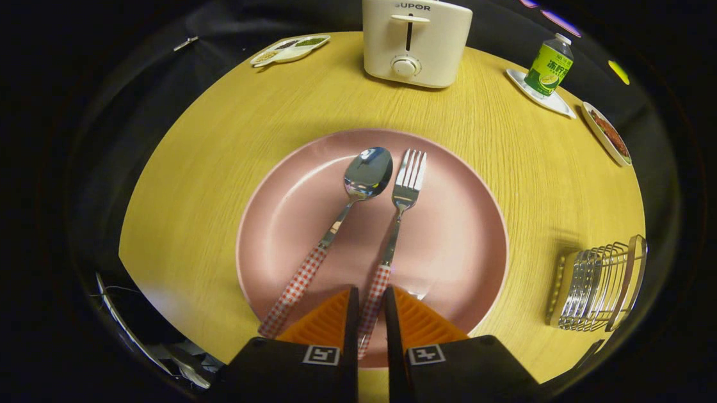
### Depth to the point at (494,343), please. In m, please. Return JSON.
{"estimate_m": 0.053}

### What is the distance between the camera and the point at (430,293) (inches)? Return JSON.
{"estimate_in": 5.2}

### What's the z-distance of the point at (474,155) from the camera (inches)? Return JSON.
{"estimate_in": 7.3}

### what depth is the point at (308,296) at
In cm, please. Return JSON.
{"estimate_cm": 13.9}

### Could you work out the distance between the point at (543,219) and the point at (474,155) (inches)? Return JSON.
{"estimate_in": 4.2}

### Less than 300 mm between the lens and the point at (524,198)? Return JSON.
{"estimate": true}

